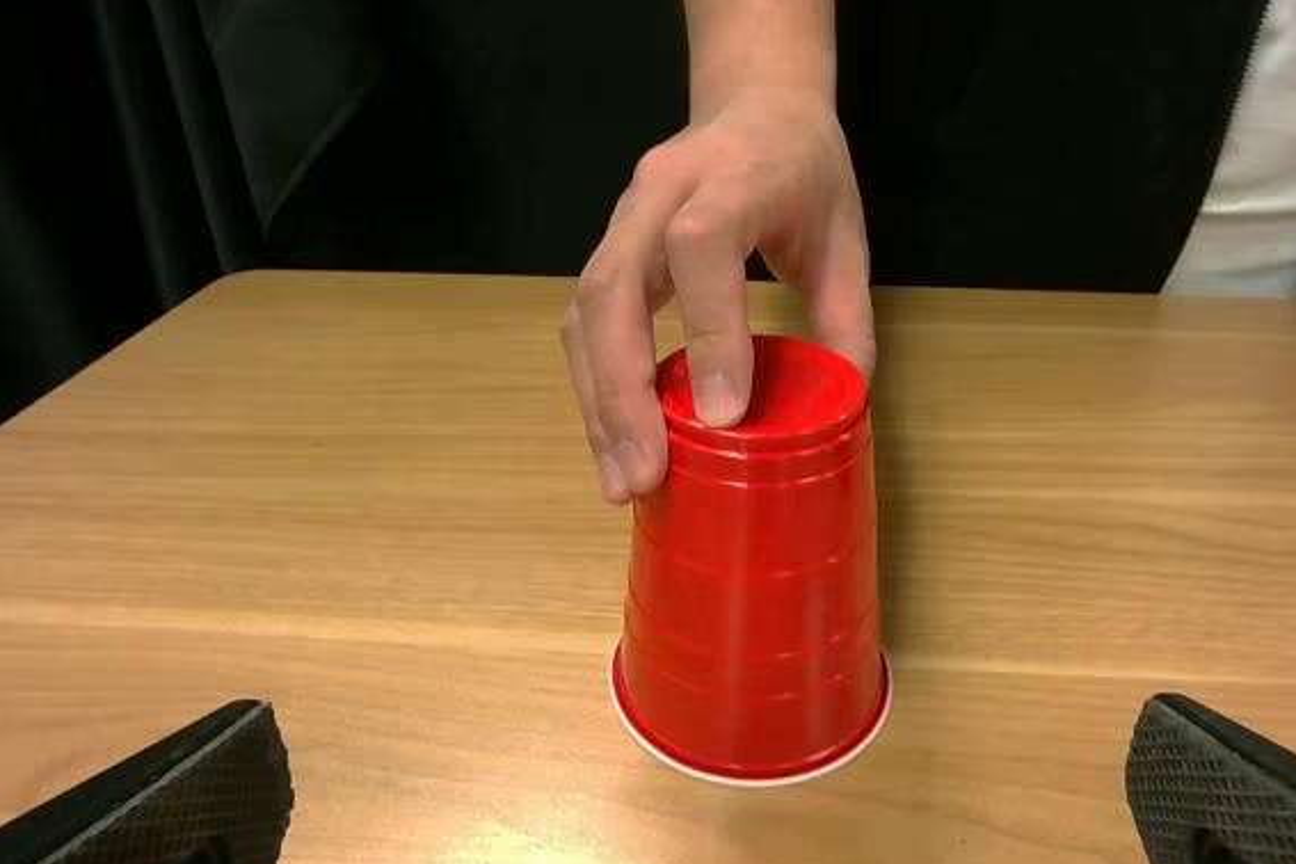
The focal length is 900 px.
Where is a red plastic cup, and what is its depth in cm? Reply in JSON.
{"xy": [750, 680], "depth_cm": 25.5}
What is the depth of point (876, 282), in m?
0.646
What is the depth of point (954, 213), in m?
0.616
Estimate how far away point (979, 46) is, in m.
0.562
